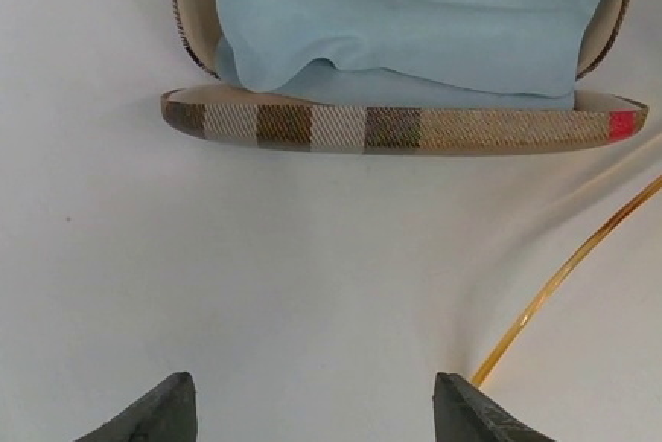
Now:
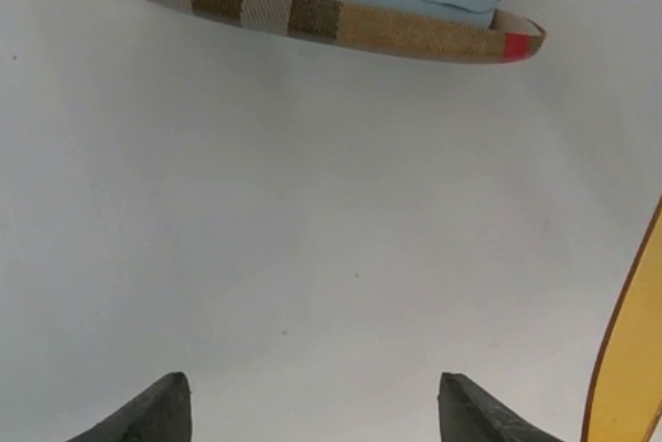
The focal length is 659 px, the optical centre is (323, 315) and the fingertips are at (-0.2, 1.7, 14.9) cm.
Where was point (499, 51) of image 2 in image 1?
[604, 132]
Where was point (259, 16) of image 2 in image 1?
[331, 137]
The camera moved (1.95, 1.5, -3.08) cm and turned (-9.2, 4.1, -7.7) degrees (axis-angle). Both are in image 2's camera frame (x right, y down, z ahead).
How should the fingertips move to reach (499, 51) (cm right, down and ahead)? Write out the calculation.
Match in image 1: (604, 132)
Lens distortion: small
Corrected for the turn = (604, 132) rotated by (9.2, -4.1, 7.7) degrees = (593, 58)
Parallax in x = 593 - 499 = 94 px
Pixels from centre = 593 - 323 = 270 px
Depth = (focal length * move right - pixels from centre * move ahead) / parallax = (659 * 1.95 - 270 * (-3.08)) / 94 = (1285.05 - (-831.6)) / 94 = 2116.65 / 94 = 22.5 cm
Right of the camera = (x - centre x) * depth / focal length = (499 - 323) * 22.5 / 659 = 6.0 cm
Down from the camera = (y - centre y) * depth / focal length = (51 - 315) * 22.5 / 659 = -9.0 cm
From the fingertips = (right, down, depth) - fingertips = (6.0, -9.0, 22.5) - (-0.2, 1.7, 14.9) = (6.2, -10.7, 7.6) cm
If I closed now, would that point be between the fingertips? no
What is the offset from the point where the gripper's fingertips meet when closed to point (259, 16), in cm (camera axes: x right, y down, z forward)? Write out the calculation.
Match in image 1: (331, 137)
Lens distortion: small
Corrected for the turn = (331, 137) rotated by (9.2, -4.1, 7.7) degrees = (316, 17)
Parallax in x = 316 - 259 = 57 px
Pixels from centre = 316 - 323 = -7 px
Depth = (focal length * move right - pixels from centre * move ahead) / parallax = (659 * 1.95 - (-7) * (-3.08)) / 57 = (1285.05 - 21.56) / 57 = 1263.49 / 57 = 22.2 cm
Right of the camera = (x - centre x) * depth / focal length = (259 - 323) * 22.2 / 659 = -2.2 cm
Down from the camera = (y - centre y) * depth / focal length = (16 - 315) * 22.2 / 659 = -10.1 cm
From the fingertips = (right, down, depth) - fingertips = (-2.2, -10.1, 22.2) - (-0.2, 1.7, 14.9) = (-2.0, -11.8, 7.3) cm
If I closed now, would that point be between the fingertips? no
